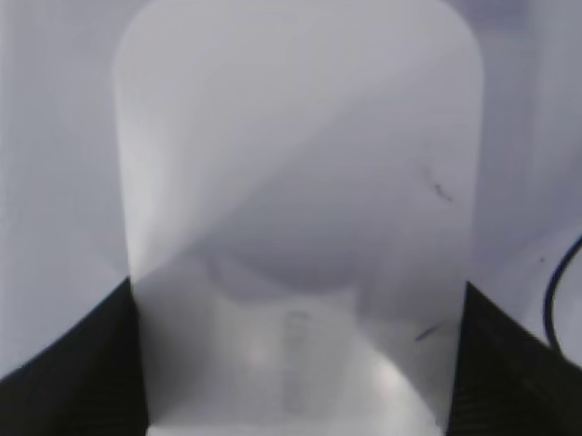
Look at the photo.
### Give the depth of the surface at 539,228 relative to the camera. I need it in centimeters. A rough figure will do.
Roughly 11 centimeters from the viewpoint.

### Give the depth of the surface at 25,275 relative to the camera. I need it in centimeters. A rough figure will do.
Roughly 12 centimeters from the viewpoint.

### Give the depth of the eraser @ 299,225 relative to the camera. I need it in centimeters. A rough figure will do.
Roughly 9 centimeters from the viewpoint.

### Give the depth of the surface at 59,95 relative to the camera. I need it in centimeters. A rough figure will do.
Roughly 10 centimeters from the viewpoint.

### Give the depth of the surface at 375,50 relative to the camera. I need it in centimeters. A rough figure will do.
Roughly 8 centimeters from the viewpoint.

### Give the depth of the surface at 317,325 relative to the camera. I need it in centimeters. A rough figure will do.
Roughly 10 centimeters from the viewpoint.

